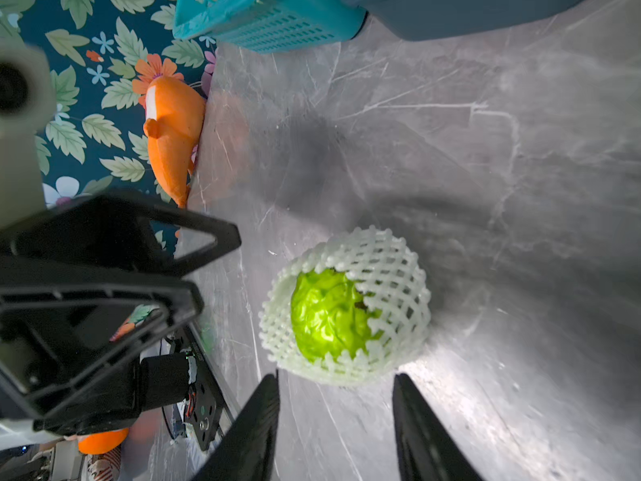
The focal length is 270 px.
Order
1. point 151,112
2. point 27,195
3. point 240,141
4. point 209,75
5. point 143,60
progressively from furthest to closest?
point 209,75 → point 143,60 → point 151,112 → point 240,141 → point 27,195

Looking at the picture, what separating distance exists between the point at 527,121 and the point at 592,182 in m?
0.04

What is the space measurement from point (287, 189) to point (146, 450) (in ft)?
1.94

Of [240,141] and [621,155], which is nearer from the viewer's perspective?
[621,155]

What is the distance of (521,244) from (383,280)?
0.246 ft

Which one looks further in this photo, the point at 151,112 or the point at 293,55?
the point at 151,112

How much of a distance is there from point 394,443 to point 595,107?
207 mm

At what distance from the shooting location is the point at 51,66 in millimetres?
465

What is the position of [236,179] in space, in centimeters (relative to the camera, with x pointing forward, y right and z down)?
(40.6, -12.3, -8.5)

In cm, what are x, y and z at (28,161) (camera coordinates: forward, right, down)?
(12.6, -13.3, -3.4)

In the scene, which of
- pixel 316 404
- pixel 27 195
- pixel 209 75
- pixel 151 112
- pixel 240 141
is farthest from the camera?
pixel 209 75

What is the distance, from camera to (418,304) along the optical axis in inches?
5.48

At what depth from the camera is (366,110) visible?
0.749 feet

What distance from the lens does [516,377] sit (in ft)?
0.44

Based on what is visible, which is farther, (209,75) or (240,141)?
(209,75)

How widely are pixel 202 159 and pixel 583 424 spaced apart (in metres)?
0.59

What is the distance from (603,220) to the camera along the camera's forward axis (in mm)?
117

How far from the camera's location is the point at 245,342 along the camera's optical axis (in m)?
0.34

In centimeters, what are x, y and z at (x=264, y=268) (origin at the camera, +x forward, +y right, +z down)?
(32.1, -6.4, 3.0)

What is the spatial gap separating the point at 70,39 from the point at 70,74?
52mm

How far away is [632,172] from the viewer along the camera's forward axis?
112 millimetres

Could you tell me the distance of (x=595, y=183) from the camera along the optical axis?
0.12 m

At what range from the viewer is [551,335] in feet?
0.41
